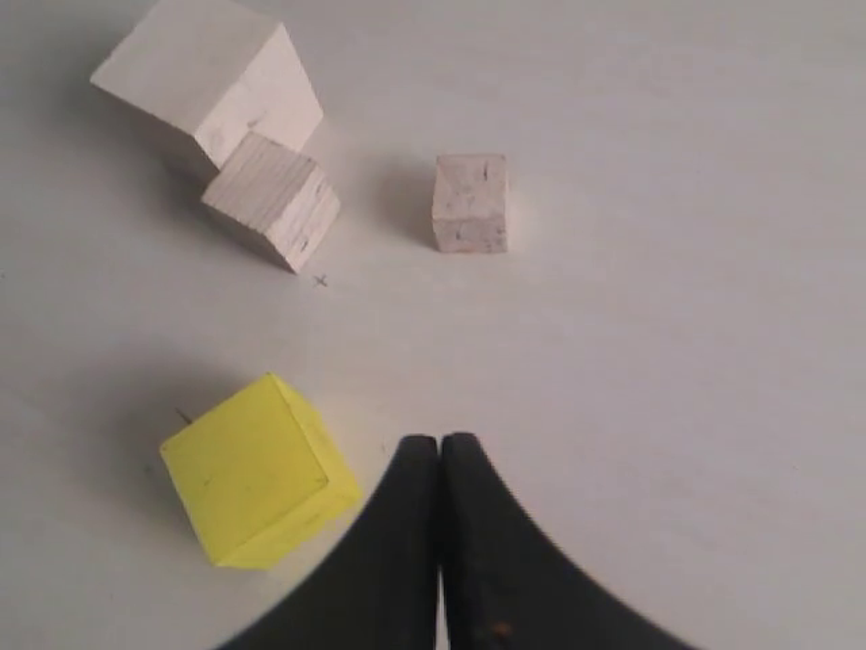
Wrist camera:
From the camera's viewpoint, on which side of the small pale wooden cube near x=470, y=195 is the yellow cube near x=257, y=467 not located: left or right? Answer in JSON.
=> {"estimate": "right"}
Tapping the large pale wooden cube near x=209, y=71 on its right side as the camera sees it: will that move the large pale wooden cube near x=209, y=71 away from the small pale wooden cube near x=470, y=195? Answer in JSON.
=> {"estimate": "yes"}
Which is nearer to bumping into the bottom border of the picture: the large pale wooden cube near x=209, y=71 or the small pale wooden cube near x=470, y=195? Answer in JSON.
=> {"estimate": "the small pale wooden cube"}
